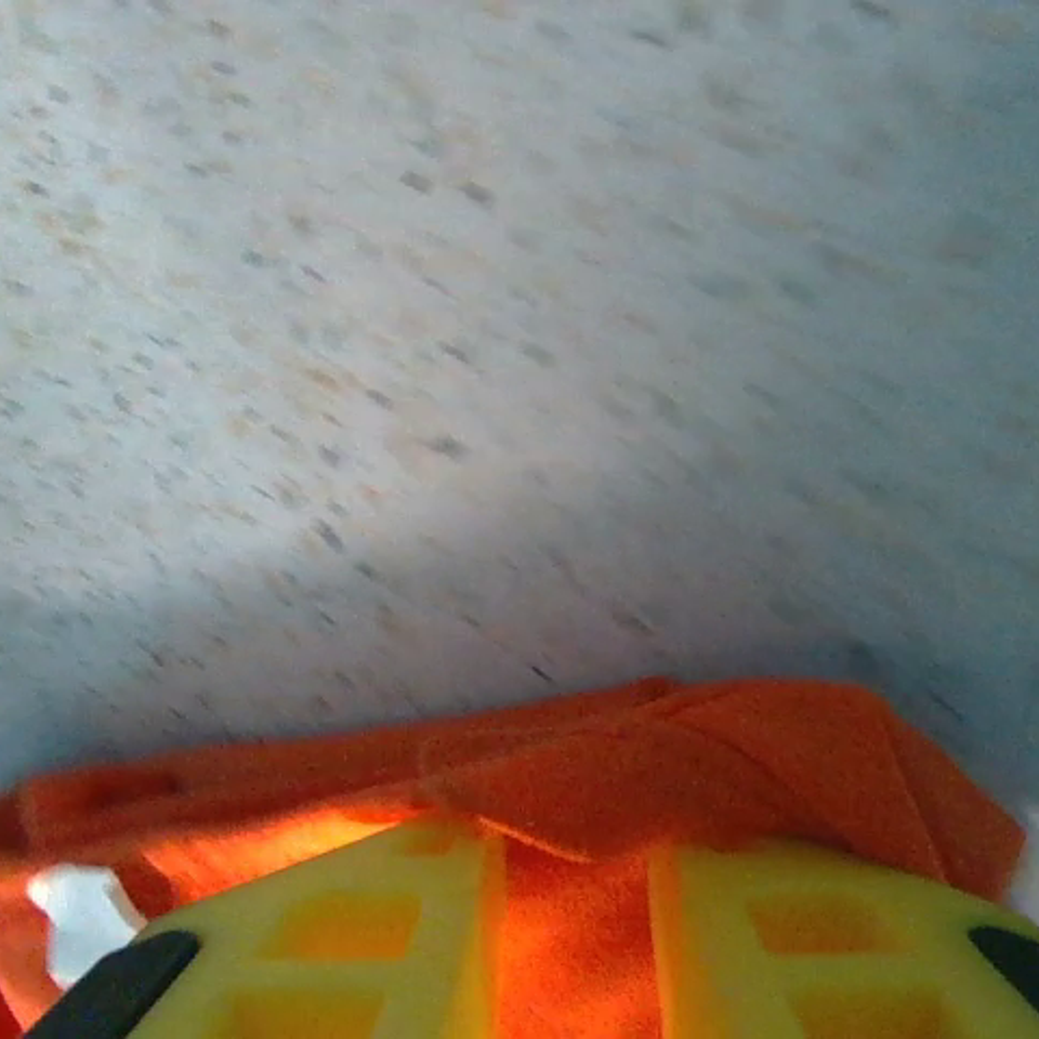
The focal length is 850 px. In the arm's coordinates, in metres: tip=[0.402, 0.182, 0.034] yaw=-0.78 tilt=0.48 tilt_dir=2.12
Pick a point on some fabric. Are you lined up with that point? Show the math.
Fabric: at (592, 778)
Spot straight below the gripper: (576, 843)
Error right in the image ≈ 0.002 m
Error up in the image ≈ 0.011 m
Image right, in the arm's axes = (cos(yaw), sin(yaw)) = (cos(-0.78), sin(-0.78)) = (0.711, -0.703)
Image up, in the arm's axes = (-sin(yaw), cos(yaw)) = (0.703, 0.711)
Move = error right × image right + error up × image up = 0.002 × (0.711, -0.703) + 0.011 × (0.703, 0.711) = (0.009, 0.006) m
New position = tip + move = (0.402, 0.182) + (0.009, 0.006) = (0.411, 0.188) m
Length of the move = √(0.009² + 0.006²) = 0.011 m
Lined up (within 0.02 m)? 0.011 < 0.02, so yes
